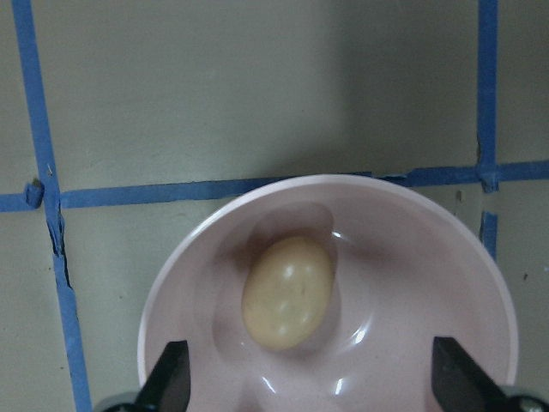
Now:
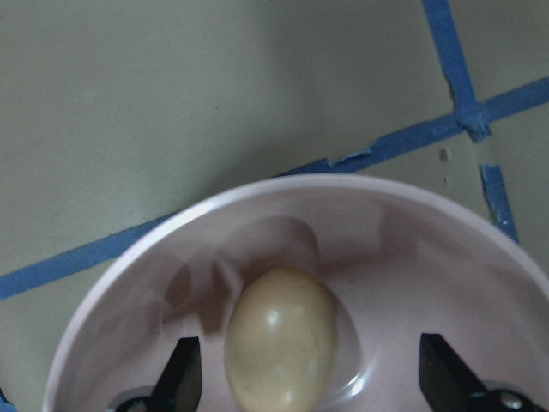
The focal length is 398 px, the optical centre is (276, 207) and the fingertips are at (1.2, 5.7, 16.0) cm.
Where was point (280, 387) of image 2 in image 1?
[277, 321]
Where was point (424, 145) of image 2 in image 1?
[446, 183]
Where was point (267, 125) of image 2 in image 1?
[334, 135]
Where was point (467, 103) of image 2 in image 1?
[487, 162]
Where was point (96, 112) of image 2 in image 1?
[212, 87]
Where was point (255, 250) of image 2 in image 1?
[289, 221]
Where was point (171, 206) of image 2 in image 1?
[244, 174]
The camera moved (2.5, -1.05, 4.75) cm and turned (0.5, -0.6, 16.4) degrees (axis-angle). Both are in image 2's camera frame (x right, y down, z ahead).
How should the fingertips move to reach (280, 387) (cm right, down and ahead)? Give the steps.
Match in image 1: (277, 321)
Lens distortion: small
Corrected for the turn = (277, 321) rotated by (-0.5, 0.6, -16.4) degrees = (314, 319)
Parallax in y = 319 - 387 = -68 px
Pixels from centre = 319 - 207 = 112 px
Depth = (focal length · move down - pixels from centre · move ahead) / parallax = (398 · (-1.05) - 112 · 4.75) / (-68) = (-417.9 - 532) / (-68) = -949.9 / (-68) = 14.0 cm
Right of the camera = (x - centre x) · depth / focal length = (280 - 276) · 14.0 / 398 = 0.1 cm
Down from the camera = (y - centre y) · depth / focal length = (387 - 207) · 14.0 / 398 = 6.3 cm
From the fingertips = (right, down, depth) - fingertips = (0.1, 6.3, 14.0) - (1.2, 5.7, 16.0) = (-1.1, 0.6, -2.0) cm
Would the fingertips close on that exact spot? yes
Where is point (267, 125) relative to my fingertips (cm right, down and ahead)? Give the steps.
Match in image 1: (334, 135)
Lens distortion: small
Corrected for the turn = (334, 135) rotated by (-0.5, 0.6, -16.4) degrees = (316, 124)
Parallax in x = 316 - 267 = 49 px
Pixels from centre = 316 - 276 = 40 px
Depth = (focal length · move right - pixels from centre · move ahead) / parallax = (398 · 2.5 - 40 · 4.75) / 49 = (995 - 190) / 49 = 805 / 49 = 16.4 cm
Right of the camera = (x - centre x) · depth / focal length = (267 - 276) · 16.4 / 398 = -0.4 cm
Down from the camera = (y - centre y) · depth / focal length = (125 - 207) · 16.4 / 398 = -3.4 cm
From the fingertips = (right, down, depth) - fingertips = (-0.4, -3.4, 16.4) - (1.2, 5.7, 16.0) = (-1.6, -9.1, 0.4) cm
Would the fingertips close on that exact spot? no
